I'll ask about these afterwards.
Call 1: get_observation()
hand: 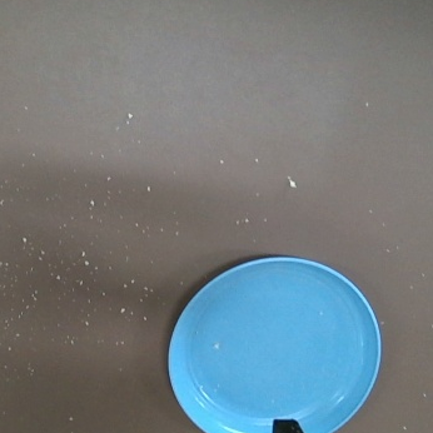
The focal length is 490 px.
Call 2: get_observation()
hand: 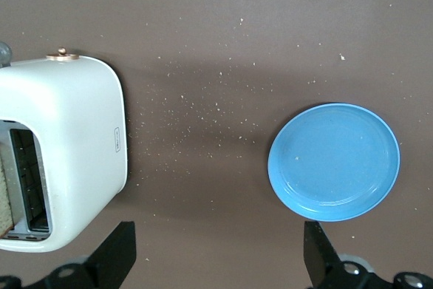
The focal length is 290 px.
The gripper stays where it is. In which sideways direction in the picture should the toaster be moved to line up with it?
right

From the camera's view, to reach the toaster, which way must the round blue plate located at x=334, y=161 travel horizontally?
left

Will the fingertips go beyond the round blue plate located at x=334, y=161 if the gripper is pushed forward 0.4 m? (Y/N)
Y

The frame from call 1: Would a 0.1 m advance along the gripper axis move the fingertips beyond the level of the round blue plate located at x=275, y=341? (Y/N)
N

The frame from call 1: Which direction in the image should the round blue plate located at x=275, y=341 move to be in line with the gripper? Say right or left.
left

